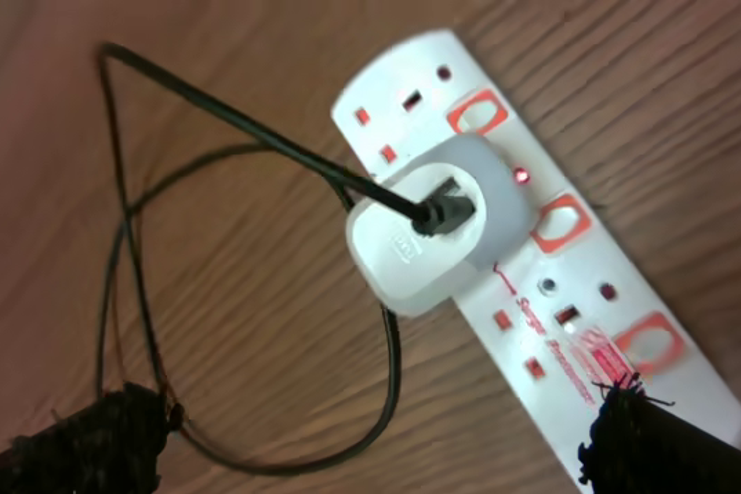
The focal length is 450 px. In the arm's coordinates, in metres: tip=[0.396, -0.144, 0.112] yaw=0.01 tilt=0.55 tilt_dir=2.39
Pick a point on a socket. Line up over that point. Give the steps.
Socket: at (554, 297)
Where the gripper would land: (481, 318)
Gap right in the picture ~ 0.028 m
Gap up in the picture ~ 0.011 m
Picture right, in the arm's axes = (cos(yaw), sin(yaw)) = (cos(0.01), sin(0.01)) = (1.000, 0.010)
Picture up, in the arm's axes = (-sin(yaw), cos(yaw)) = (-0.010, 1.000)
Move = gap right * picture right + gap up * picture up = 0.028 * (1.000, 0.010) + 0.011 * (-0.010, 1.000) = (0.028, 0.011) m
Target = tip + move = (0.396, -0.144) + (0.028, 0.011) = (0.424, -0.133) m
Length of the move = sqrt(0.028**2 + 0.011**2) = 0.030 m
Lined up to begin with (within 0.02 m)? 0.030 >= 0.02, so no
